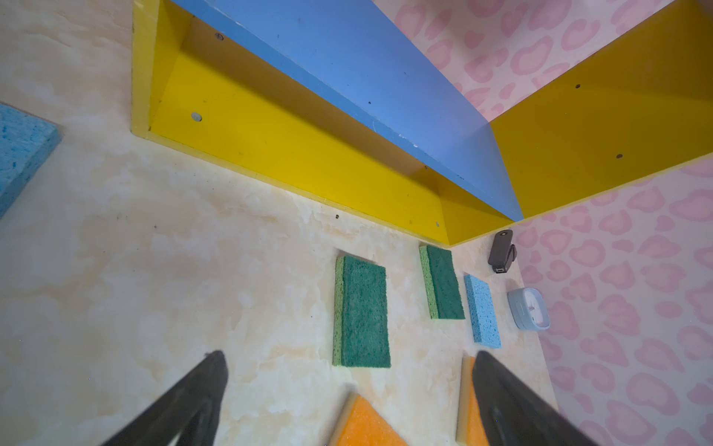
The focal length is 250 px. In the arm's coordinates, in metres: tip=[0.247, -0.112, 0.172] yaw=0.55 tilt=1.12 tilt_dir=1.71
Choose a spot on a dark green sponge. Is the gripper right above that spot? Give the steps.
Dark green sponge: pixel (436, 259)
Where the gripper would land: (218, 370)
Gap right in the image ≈ 0.315 m
Gap up in the image ≈ 0.156 m
Image right, in the arm's axes = (cos(yaw), sin(yaw)) = (cos(0.55), sin(0.55)) = (0.853, 0.523)
Image up, in the arm's axes = (-sin(yaw), cos(yaw)) = (-0.523, 0.853)
Move = gap right × image right + gap up × image up = 0.315 × (0.853, 0.523) + 0.156 × (-0.523, 0.853) = (0.187, 0.298) m
Goal = tip + move = (0.247, -0.112) + (0.187, 0.298) = (0.434, 0.186) m
Length of the move = √(0.187² + 0.298²) = 0.352 m
Lined up (within 0.02 m)? 0.352 ≥ 0.02, so no
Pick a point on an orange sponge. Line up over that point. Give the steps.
Orange sponge: pixel (362, 428)
Where the gripper would land: (218, 370)
Gap right in the image ≈ 0.138 m
Gap up in the image ≈ -0.048 m
Image right, in the arm's axes = (cos(yaw), sin(yaw)) = (cos(0.55), sin(0.55)) = (0.853, 0.523)
Image up, in the arm's axes = (-sin(yaw), cos(yaw)) = (-0.523, 0.853)
Move = gap right × image right + gap up × image up = 0.138 × (0.853, 0.523) + (-0.048) × (-0.523, 0.853) = (0.143, 0.031) m
Goal = tip + move = (0.247, -0.112) + (0.143, 0.031) = (0.390, -0.081) m
Length of the move = √(0.143² + 0.031²) = 0.146 m
Already lined up (within 0.02 m)? 0.146 ≥ 0.02, so no
